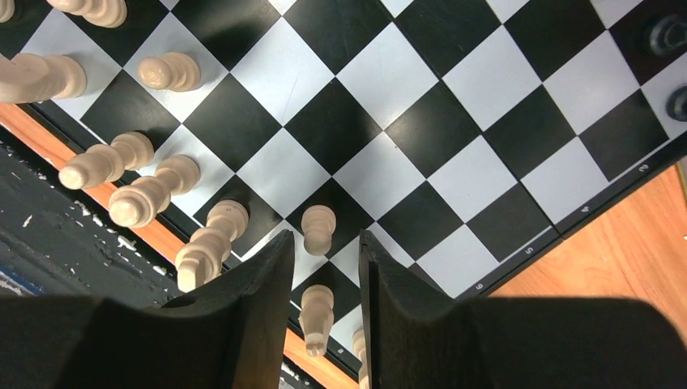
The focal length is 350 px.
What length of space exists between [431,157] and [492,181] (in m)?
0.03

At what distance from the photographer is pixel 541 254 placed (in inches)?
7.11

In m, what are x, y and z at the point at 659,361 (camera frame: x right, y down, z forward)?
(0.028, 0.015, 0.030)

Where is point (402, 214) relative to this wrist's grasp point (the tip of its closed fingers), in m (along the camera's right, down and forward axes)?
(0.036, -0.009, 0.021)

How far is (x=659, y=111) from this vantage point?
0.512ft

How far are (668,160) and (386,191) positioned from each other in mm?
135

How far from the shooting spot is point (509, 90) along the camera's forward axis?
0.496ft

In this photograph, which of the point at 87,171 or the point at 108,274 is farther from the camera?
the point at 108,274

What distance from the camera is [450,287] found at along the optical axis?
186mm

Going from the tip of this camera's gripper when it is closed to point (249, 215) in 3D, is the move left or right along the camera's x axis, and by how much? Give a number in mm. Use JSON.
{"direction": "left", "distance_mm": 38}

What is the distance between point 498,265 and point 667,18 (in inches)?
4.96

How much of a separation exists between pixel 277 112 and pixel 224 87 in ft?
0.08

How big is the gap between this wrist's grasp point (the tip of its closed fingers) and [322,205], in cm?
2.3

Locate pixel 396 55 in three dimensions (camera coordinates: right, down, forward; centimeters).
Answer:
(2.3, -5.7, 14.5)

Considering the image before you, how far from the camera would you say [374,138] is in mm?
157

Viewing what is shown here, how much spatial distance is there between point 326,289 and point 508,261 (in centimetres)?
9.6

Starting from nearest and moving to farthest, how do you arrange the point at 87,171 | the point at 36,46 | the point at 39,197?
the point at 87,171, the point at 36,46, the point at 39,197

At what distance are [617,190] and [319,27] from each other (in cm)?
16.2

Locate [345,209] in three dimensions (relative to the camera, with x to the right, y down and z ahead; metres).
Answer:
(0.003, 0.008, 0.168)

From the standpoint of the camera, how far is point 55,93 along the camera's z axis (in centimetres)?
13.3

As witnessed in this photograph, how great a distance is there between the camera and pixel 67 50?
0.14m

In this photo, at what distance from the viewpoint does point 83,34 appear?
140mm

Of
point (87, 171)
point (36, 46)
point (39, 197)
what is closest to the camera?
point (87, 171)

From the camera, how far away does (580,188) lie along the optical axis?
168mm

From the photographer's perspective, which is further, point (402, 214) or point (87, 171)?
point (402, 214)

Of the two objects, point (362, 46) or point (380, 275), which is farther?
point (362, 46)

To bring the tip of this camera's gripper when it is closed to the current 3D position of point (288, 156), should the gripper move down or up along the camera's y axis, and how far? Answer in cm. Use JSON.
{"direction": "up", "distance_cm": 3.6}
